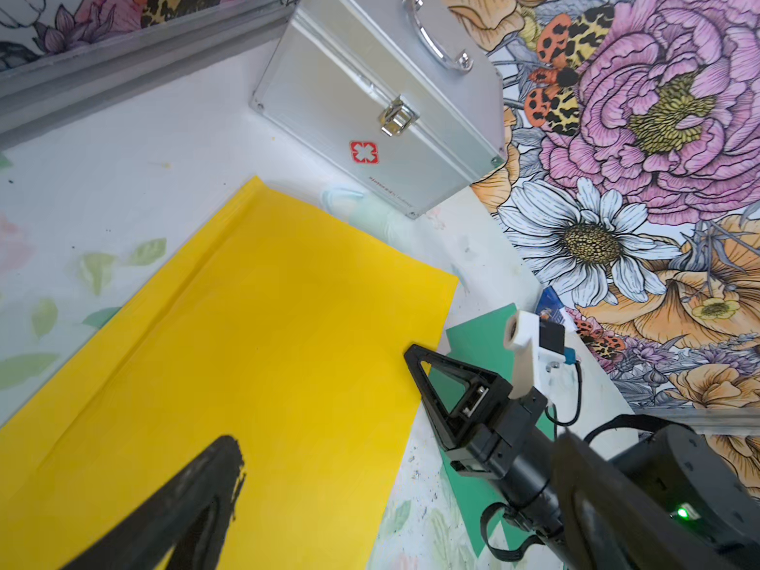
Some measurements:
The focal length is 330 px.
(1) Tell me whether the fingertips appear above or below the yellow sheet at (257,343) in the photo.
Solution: below
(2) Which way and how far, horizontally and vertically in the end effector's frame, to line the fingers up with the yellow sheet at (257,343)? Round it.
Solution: 5 inches left, 3 inches down
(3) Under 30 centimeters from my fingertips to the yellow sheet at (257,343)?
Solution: yep
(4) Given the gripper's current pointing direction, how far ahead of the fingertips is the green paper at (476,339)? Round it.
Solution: about 13 inches
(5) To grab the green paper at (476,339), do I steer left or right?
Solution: right
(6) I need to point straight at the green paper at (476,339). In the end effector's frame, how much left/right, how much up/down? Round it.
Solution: 5 inches right, 9 inches down
